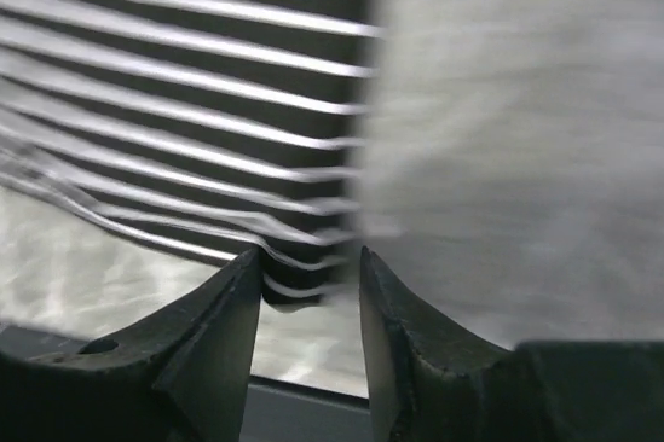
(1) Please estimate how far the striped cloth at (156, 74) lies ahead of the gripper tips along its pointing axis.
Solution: roughly 1.7 inches
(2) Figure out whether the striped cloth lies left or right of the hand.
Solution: left
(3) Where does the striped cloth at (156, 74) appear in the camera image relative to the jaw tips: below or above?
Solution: above
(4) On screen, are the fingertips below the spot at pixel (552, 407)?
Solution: no
